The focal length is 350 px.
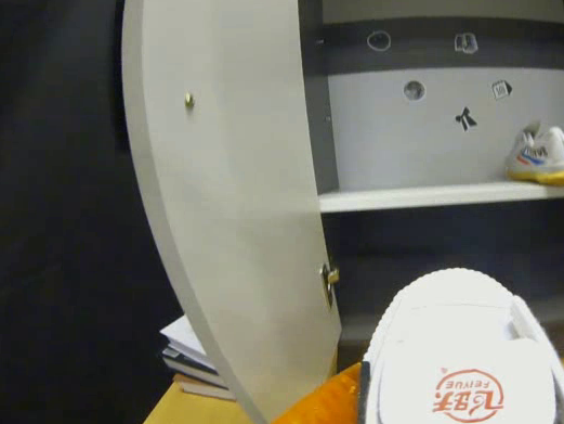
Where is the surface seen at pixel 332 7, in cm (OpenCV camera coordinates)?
(6.2, -43.1, 53.8)

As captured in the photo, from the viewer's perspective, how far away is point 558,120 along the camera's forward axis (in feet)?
1.594

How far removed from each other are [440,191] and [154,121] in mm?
350

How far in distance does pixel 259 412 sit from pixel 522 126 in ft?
2.162

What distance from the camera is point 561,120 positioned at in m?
0.483

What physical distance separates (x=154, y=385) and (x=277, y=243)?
908 millimetres

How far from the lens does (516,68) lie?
1.571ft

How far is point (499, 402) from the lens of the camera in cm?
7.8

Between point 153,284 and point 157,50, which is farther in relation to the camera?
point 153,284

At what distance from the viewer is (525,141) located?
0.380 meters

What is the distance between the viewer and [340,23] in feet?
1.789

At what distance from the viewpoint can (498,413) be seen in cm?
7.4

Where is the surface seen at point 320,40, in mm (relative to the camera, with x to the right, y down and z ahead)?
(46, -329, 524)

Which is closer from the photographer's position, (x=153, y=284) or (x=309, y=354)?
(x=309, y=354)

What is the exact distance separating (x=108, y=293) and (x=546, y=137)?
99.3 cm

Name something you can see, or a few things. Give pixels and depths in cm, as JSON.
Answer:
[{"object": "white shoe", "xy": [469, 374], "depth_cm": 9.2}, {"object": "shelf", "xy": [435, 196], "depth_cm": 38.8}]

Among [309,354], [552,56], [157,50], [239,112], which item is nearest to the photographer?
[157,50]

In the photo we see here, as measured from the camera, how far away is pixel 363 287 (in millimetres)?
546
